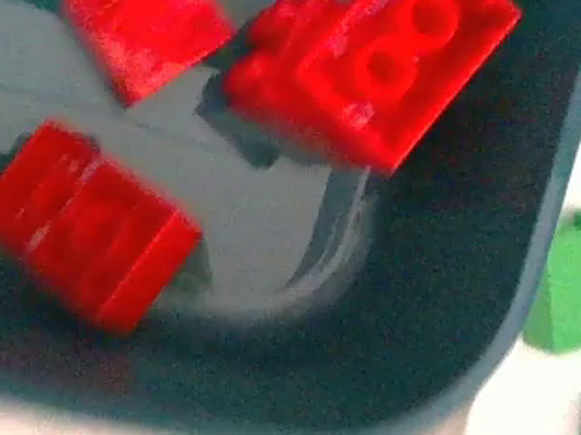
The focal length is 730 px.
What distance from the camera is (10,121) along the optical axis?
19.1cm

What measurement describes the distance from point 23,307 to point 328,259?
92 mm

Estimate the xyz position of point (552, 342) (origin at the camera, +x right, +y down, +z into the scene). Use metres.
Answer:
(0.082, 0.040, 0.238)

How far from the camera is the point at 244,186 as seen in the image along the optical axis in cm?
21.6

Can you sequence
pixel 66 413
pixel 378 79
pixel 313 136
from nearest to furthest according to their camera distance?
pixel 66 413
pixel 378 79
pixel 313 136

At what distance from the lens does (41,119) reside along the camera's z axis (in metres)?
0.19

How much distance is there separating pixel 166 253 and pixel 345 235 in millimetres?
70

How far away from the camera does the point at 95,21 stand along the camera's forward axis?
0.575 ft

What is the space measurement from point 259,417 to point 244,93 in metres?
0.08

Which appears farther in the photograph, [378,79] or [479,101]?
[479,101]

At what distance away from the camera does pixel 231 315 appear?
21.5cm

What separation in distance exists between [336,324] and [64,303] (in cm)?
7.8

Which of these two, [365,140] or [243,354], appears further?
[243,354]

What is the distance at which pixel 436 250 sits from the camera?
20.2 centimetres

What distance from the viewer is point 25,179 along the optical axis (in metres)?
0.18

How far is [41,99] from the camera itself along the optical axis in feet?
0.64

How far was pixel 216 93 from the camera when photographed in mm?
210

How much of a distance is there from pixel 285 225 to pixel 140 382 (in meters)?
0.08

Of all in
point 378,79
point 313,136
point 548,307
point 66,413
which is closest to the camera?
point 66,413

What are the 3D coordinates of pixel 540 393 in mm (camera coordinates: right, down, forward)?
(84, 60, 256)

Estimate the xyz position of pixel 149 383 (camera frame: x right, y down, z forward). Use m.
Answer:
(-0.031, 0.037, 0.159)

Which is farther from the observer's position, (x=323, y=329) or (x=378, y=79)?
(x=323, y=329)
